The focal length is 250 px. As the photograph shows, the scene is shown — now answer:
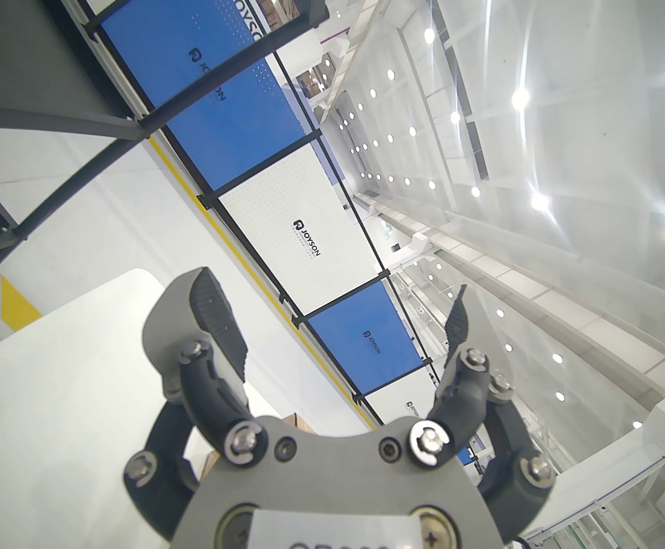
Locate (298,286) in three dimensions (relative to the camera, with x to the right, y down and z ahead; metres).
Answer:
(-0.408, 0.125, 2.601)

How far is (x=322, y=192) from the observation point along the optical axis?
2270 millimetres

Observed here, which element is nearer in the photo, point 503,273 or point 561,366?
point 561,366

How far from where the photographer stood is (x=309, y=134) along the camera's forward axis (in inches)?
81.65

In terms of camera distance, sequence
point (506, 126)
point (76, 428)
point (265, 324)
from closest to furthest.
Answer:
point (76, 428) < point (265, 324) < point (506, 126)

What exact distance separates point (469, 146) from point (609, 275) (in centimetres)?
582.9

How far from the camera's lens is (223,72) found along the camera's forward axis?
37.3cm

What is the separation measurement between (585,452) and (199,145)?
12.223 metres

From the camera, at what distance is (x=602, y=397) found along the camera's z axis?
20.894ft

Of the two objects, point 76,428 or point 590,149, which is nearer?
point 76,428

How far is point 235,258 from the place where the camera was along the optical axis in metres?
2.213

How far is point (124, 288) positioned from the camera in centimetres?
38.5

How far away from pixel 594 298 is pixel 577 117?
5.106 metres

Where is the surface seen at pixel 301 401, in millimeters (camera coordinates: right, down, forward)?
(-308, 1060, 2057)

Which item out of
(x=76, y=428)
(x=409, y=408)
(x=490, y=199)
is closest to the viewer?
(x=76, y=428)

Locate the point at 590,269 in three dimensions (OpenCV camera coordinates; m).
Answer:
(7.350, -0.161, 6.778)

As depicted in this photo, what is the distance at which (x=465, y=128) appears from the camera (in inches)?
329.59

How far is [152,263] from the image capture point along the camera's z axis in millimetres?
1303

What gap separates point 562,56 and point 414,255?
25.205 feet

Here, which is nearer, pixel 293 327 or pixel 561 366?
pixel 293 327

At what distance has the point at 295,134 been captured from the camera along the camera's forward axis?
6.745 feet

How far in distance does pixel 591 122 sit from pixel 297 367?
8.337m

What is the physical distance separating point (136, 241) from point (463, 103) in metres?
10.139
